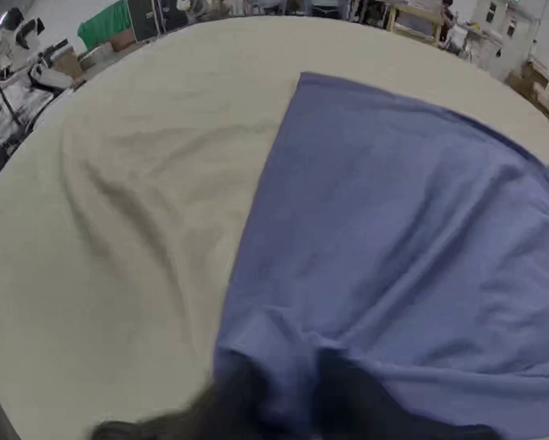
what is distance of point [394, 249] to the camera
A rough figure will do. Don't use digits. Six inches.
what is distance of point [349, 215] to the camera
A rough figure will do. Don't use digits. Seven inches.
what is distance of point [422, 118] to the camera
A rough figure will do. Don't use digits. Nine inches.
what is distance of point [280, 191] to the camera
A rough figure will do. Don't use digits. Seven inches.
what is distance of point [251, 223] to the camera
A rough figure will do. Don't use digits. Seven inches.
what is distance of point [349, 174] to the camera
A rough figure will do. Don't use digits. Eight inches.
